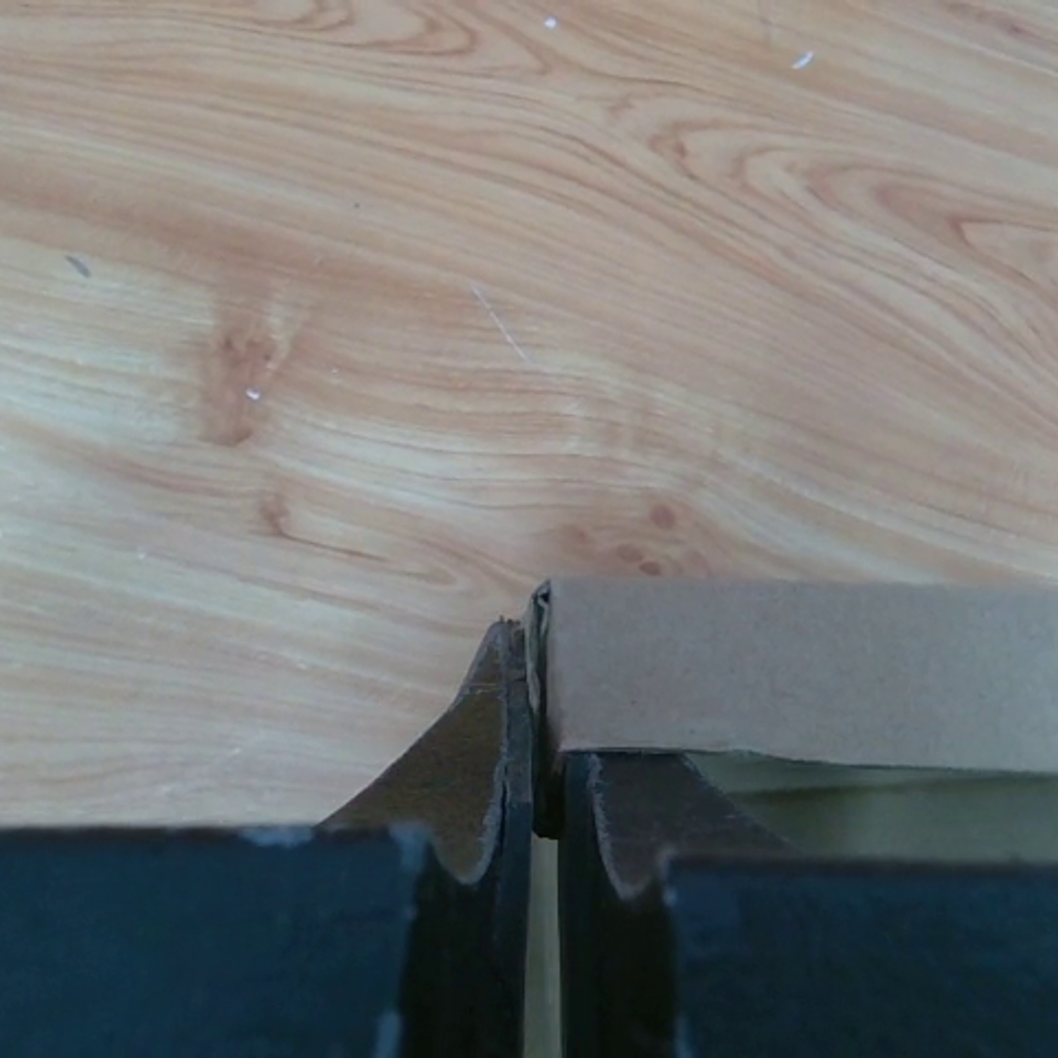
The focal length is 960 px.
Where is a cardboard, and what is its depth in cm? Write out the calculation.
Position in the image: (1017, 682)
Endpoints: (999, 772), (1005, 589)
Size in pixels = sqrt((1005 - 999)^2 + (772 - 589)^2) = 183 px
Actual size ≈ 1.9 cm
Distance from the camera = focal length * actual size / size in pixels = 960 * 1.9 / 183 = 10.0 cm
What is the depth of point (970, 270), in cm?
22.8
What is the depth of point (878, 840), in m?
0.180
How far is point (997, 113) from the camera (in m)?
0.243
